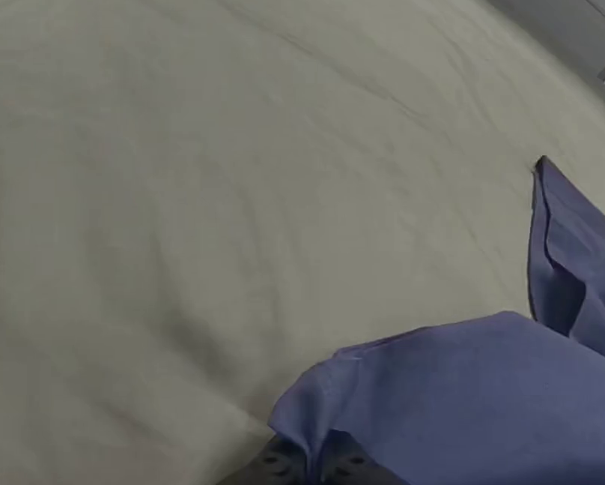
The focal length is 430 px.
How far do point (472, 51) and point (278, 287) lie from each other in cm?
31.9

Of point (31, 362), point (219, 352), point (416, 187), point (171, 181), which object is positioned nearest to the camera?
point (31, 362)

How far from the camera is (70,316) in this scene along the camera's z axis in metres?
0.101

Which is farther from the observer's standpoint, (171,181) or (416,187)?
(416,187)

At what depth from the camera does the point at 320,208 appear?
6.16 inches

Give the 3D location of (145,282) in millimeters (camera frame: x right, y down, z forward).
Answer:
(-44, 11, 115)

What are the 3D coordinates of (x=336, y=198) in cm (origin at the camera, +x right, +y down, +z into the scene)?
(1.3, -1.7, 16.3)

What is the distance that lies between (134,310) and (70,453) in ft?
0.137

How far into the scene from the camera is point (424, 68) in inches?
10.47

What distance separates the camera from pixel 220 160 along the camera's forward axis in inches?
5.89

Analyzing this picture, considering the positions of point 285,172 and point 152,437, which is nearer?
point 152,437

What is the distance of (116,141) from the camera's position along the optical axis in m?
0.136

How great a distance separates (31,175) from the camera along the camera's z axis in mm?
116

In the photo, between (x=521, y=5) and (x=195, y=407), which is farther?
(x=521, y=5)

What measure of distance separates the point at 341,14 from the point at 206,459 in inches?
10.70

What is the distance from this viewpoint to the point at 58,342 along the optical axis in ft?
0.315

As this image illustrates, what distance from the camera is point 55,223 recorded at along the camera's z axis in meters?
0.112

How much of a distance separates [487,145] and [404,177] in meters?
0.092

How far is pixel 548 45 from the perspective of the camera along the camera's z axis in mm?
607

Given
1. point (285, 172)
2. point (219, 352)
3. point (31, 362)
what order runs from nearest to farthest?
point (31, 362) → point (219, 352) → point (285, 172)

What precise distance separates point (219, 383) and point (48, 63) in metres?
0.139

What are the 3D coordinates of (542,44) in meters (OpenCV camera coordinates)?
(0.386, -0.324, 0.572)
